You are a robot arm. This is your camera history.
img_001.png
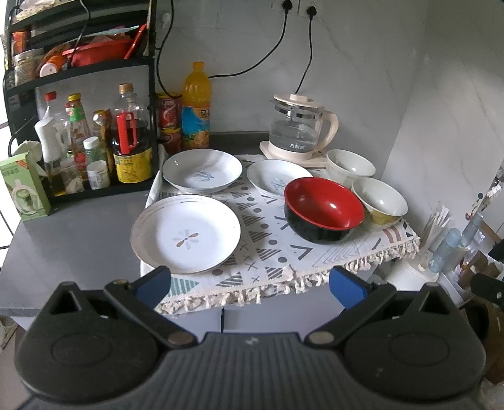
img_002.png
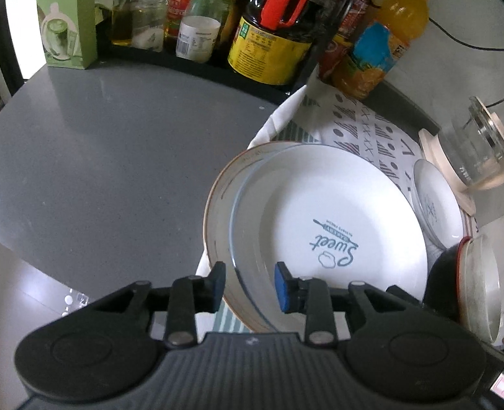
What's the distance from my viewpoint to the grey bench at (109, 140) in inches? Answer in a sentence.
Along the camera's viewing axis, the grey bench at (109, 140) is 8.9in out.

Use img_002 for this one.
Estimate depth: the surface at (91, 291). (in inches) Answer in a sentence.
The surface at (91, 291) lies at roughly 6.5in from the camera.

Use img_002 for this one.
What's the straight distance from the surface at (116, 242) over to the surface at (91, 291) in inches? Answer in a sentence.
The 3D distance between the surface at (116, 242) and the surface at (91, 291) comes to 2.0in.

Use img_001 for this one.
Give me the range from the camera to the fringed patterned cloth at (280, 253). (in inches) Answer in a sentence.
As far as I can tell, the fringed patterned cloth at (280, 253) is 17.8in from the camera.

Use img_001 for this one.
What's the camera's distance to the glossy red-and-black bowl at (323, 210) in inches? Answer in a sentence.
The glossy red-and-black bowl at (323, 210) has a depth from the camera of 20.9in.

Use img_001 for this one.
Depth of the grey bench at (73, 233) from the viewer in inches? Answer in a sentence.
Looking through the camera, the grey bench at (73, 233) is about 16.5in away.

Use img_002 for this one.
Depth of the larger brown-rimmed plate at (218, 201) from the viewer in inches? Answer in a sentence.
The range from the camera to the larger brown-rimmed plate at (218, 201) is 7.2in.

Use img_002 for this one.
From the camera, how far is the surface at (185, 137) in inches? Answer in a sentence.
The range from the camera to the surface at (185, 137) is 10.1in.

